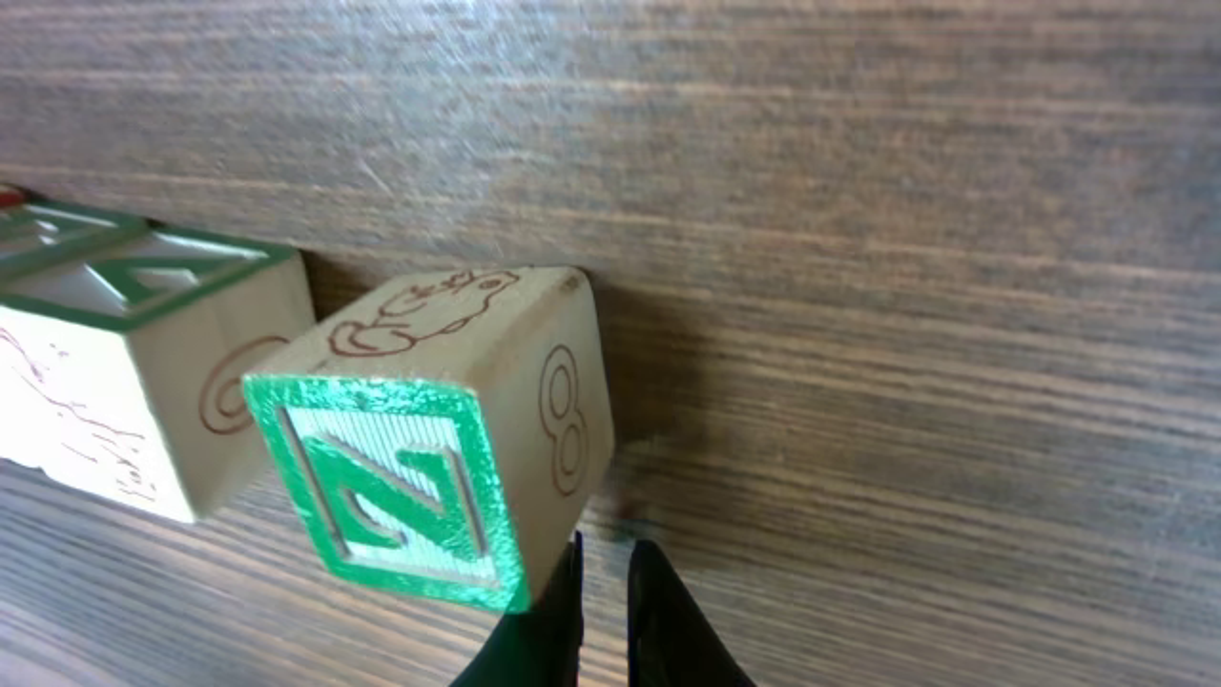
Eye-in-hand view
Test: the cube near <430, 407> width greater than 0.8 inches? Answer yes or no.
Yes
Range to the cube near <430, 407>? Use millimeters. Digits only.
59
